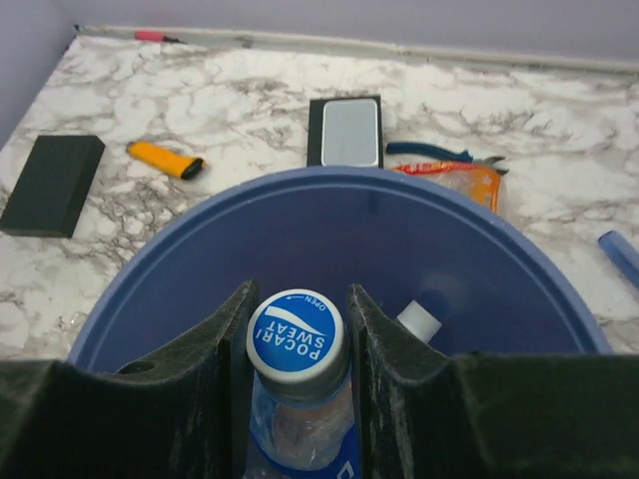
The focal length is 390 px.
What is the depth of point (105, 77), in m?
0.664
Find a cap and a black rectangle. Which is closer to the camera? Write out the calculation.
Cap: pixel (296, 336), depth ~ 11.4 cm
Black rectangle: pixel (45, 202), depth ~ 54.1 cm
Compare the depths: 11.4 < 54.1
Closer: cap
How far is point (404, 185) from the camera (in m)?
0.204
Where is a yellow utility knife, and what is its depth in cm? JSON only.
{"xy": [176, 165], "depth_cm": 54.0}
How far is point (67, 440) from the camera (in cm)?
3.9
